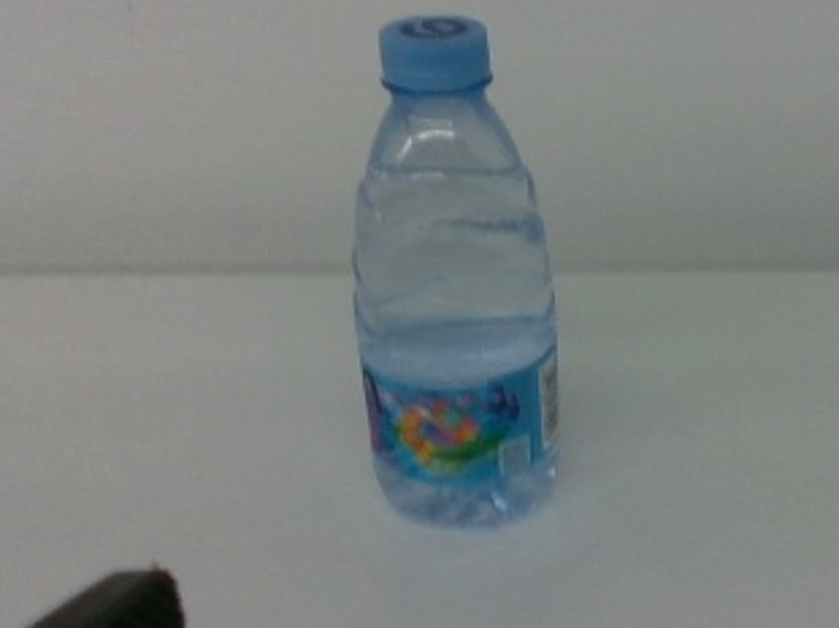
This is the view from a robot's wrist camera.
<question>open gripper how much for the bottle at (453, 274), in cm?</question>
<answer>~5.9 centimetres</answer>
<question>How far from the camera would you say the bottle at (453, 274) is, in cm?</question>
<answer>~36.5 centimetres</answer>
<question>Before I go further, how long is the bottle at (453, 274), in cm?</question>
<answer>~16.0 centimetres</answer>
